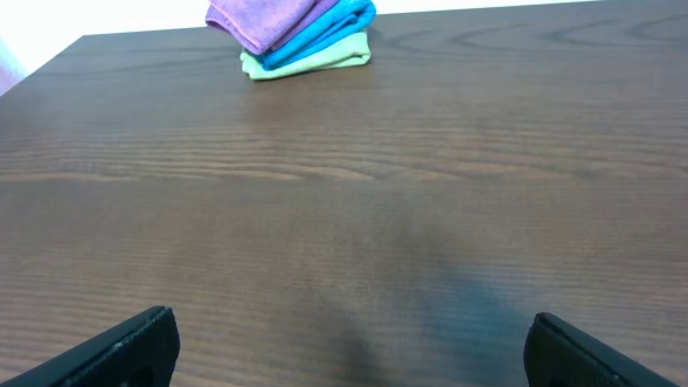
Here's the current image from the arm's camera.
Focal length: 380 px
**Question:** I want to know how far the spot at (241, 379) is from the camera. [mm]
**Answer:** 220

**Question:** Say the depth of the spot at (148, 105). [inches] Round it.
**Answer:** 18

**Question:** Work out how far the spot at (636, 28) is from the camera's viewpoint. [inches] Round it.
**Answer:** 18

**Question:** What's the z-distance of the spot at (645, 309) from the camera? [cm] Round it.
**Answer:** 22

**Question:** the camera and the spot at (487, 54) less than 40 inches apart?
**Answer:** yes

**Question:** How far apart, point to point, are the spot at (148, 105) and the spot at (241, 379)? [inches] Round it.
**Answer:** 14

